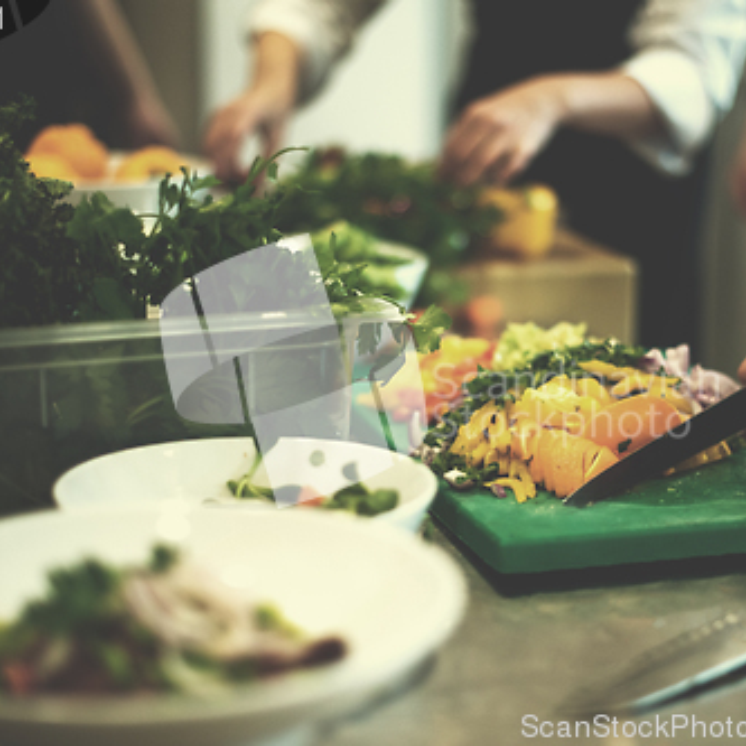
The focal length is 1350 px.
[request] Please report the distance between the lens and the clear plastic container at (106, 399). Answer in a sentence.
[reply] Seen from the camera, the clear plastic container at (106, 399) lies at a depth of 76.7 centimeters.
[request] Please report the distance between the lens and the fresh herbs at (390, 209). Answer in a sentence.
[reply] Seen from the camera, the fresh herbs at (390, 209) lies at a depth of 160.8 centimeters.
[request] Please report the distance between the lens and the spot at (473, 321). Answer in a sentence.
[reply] Seen from the camera, the spot at (473, 321) lies at a depth of 155.2 centimeters.
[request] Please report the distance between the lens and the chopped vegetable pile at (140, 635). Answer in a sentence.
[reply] Seen from the camera, the chopped vegetable pile at (140, 635) lies at a depth of 56.3 centimeters.
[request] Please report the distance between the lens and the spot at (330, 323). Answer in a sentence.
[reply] Seen from the camera, the spot at (330, 323) lies at a depth of 78.2 centimeters.
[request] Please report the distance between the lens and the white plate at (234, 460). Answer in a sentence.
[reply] Seen from the camera, the white plate at (234, 460) lies at a depth of 80.4 centimeters.
